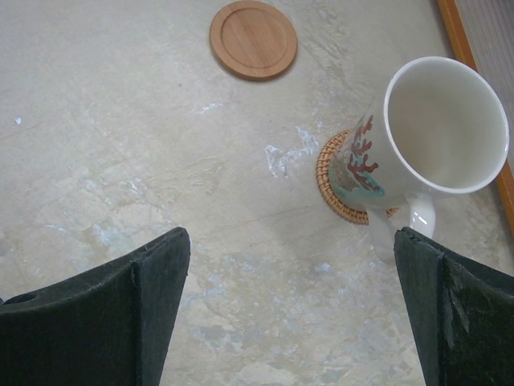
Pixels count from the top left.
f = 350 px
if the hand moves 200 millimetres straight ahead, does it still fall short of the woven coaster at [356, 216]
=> no
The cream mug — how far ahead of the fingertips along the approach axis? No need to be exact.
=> It's 141 millimetres.
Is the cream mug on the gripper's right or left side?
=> Going by the photo, right.
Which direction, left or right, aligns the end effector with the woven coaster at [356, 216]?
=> Hmm, right.
